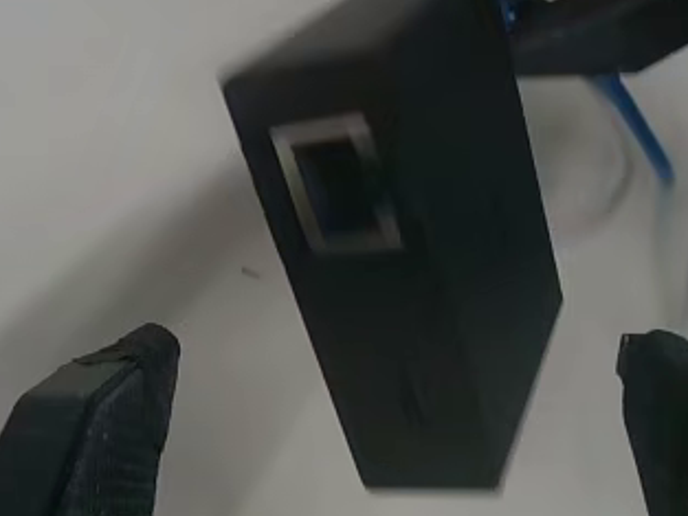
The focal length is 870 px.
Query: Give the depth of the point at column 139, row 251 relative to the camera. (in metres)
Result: Somewhere near 0.20 m.
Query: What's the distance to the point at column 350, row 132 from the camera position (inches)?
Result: I'd say 4 in.
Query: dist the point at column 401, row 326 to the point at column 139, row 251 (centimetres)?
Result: I get 11 cm.
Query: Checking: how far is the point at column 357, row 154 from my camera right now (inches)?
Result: About 4 in.
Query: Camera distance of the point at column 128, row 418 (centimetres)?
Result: 9 cm, roughly.
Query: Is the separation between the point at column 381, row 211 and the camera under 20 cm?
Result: yes
